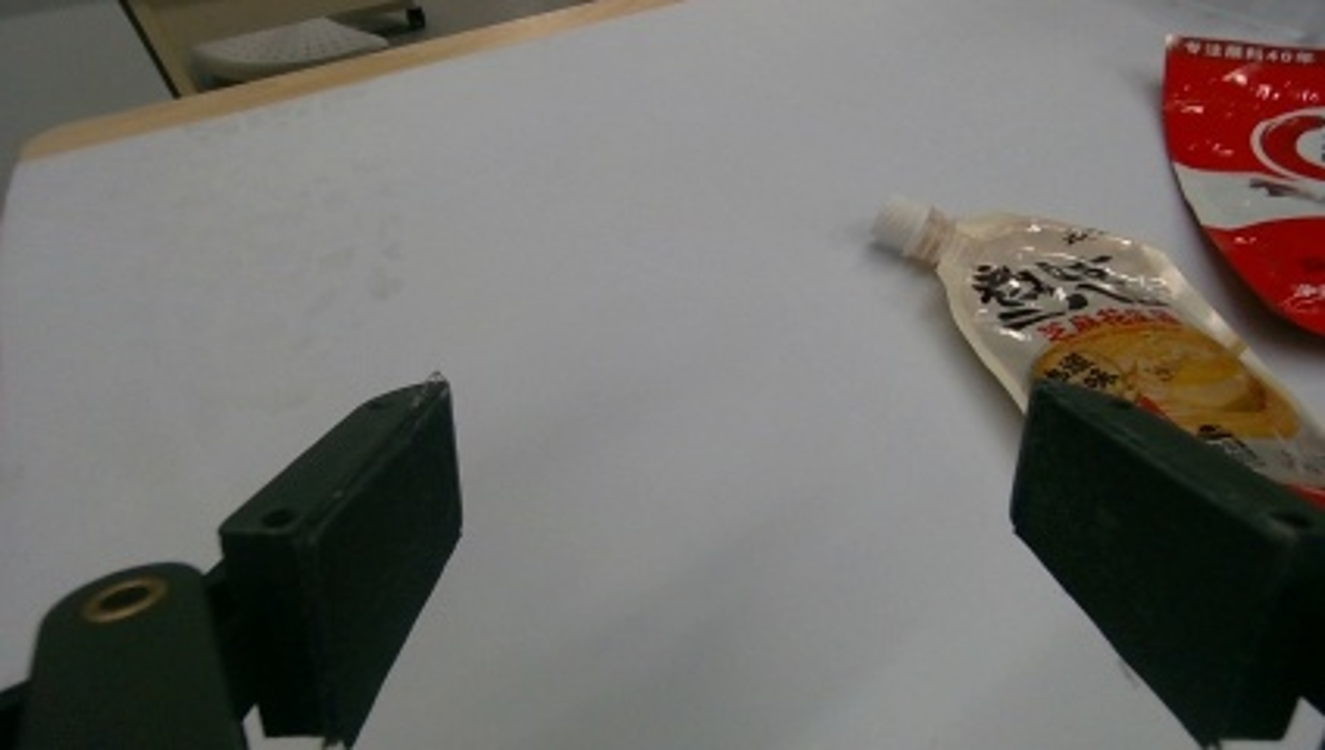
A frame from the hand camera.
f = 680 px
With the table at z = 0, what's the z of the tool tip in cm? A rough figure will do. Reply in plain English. The tips are 7 cm up.
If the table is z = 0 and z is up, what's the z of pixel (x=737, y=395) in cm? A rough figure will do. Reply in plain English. Its height is 0 cm.
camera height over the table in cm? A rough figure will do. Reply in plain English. The camera is at 16 cm.
